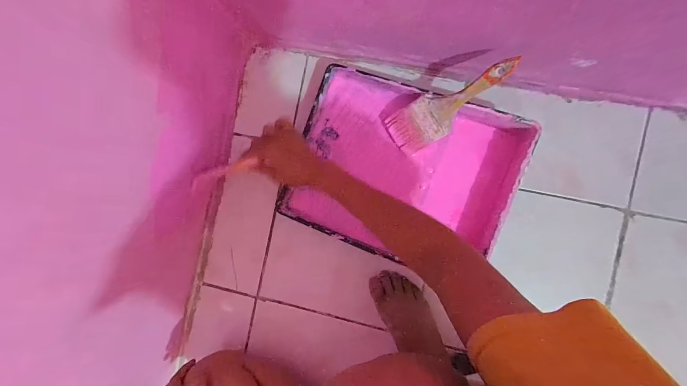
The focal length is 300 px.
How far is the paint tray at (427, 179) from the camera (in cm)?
50.0
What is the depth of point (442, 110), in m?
0.452
